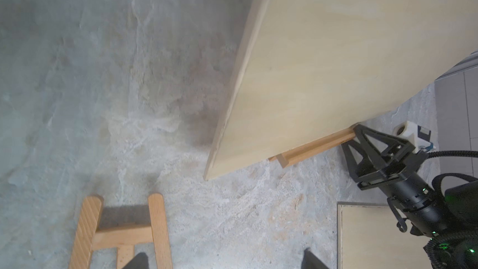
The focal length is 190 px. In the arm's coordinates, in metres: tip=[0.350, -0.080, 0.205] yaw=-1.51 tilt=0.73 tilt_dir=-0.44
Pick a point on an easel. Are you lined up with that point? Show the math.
Easel: at (122, 238)
Where the gripper would land, going straight down: (175, 207)
Offset right in the image ≈ -0.063 m
Offset up in the image ≈ -0.025 m
Image right, in the arm's axes = (cos(yaw), sin(yaw)) = (cos(-1.51), sin(-1.51)) = (0.061, -0.998)
Image up, in the arm's axes = (-sin(yaw), cos(yaw)) = (0.998, 0.061)
Move = offset right * image right + offset up * image up = -0.063 * (0.061, -0.998) + (-0.025) * (0.998, 0.061) = (-0.029, 0.061) m
New position = tip + move = (0.350, -0.080) + (-0.029, 0.061) = (0.321, -0.019) m
Length of the move = sqrt((-0.029)^2 + 0.061^2) = 0.068 m
Lined up (within 0.02 m)? 0.068 >= 0.02, so no
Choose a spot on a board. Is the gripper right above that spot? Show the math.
Board: at (346, 43)
Where the gripper would land, going straight down: (175, 207)
Offset right in the image ≈ 0.072 m
Offset up in the image ≈ 0.116 m
Image right, in the arm's axes = (cos(yaw), sin(yaw)) = (cos(-1.51), sin(-1.51)) = (0.061, -0.998)
Image up, in the arm's axes = (-sin(yaw), cos(yaw)) = (0.998, 0.061)
Move = offset right * image right + offset up * image up = 0.072 * (0.061, -0.998) + 0.116 * (0.998, 0.061) = (0.120, -0.065) m
New position = tip + move = (0.350, -0.080) + (0.120, -0.065) = (0.470, -0.145) m
Length of the move = sqrt(0.120^2 + (-0.065)^2) = 0.136 m
Lined up (within 0.02 m)? 0.136 >= 0.02, so no
